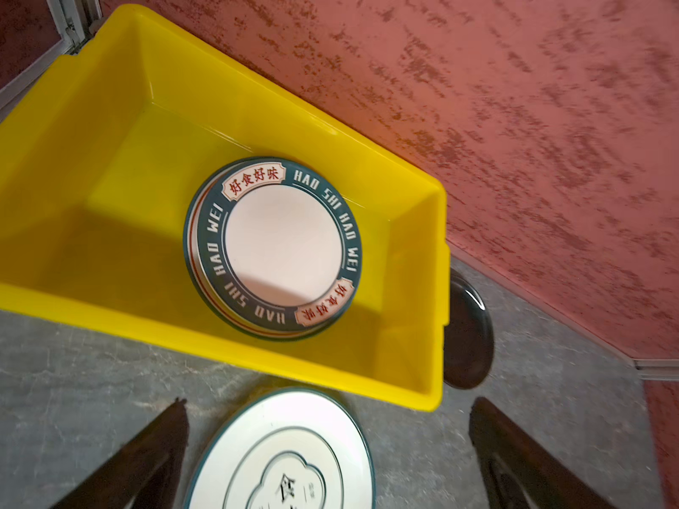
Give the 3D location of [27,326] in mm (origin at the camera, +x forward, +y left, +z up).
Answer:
(221, 251, -54)

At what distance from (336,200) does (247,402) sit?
22.9cm

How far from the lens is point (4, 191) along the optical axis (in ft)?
0.548

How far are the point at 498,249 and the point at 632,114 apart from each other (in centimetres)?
25.0

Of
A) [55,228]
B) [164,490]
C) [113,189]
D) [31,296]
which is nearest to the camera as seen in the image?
[164,490]

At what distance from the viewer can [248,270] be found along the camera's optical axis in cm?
29.1

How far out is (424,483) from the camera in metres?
0.345

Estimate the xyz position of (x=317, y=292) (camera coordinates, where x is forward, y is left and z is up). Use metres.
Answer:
(0.317, 0.025, -0.039)

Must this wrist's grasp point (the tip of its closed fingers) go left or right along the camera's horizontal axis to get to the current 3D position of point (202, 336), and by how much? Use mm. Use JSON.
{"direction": "left", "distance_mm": 89}

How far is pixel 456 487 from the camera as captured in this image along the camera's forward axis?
1.195 feet

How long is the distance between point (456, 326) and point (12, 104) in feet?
1.971

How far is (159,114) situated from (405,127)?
0.928 feet

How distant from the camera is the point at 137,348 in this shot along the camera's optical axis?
0.251m

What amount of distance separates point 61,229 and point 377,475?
38.5 centimetres

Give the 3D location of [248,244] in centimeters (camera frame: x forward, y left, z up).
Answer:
(30.2, 9.7, 1.0)

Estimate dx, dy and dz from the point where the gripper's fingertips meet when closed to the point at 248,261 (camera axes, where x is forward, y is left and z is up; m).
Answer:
(0.200, 0.091, 0.043)

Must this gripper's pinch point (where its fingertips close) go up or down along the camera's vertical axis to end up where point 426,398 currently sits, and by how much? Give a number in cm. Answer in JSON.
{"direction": "down", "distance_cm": 7.1}

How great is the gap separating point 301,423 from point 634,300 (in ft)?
1.929

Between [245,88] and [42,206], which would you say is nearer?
[42,206]

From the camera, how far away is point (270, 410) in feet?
0.908

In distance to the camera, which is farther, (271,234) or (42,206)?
(271,234)

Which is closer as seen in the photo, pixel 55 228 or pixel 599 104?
pixel 55 228

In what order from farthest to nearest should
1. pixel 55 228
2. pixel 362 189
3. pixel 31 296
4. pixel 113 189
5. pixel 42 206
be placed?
pixel 362 189, pixel 113 189, pixel 55 228, pixel 42 206, pixel 31 296

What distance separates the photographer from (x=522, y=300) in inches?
21.22

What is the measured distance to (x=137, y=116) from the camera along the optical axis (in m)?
0.297

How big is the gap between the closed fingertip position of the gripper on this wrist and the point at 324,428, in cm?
23.6

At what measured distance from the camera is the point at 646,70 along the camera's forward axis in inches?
9.63
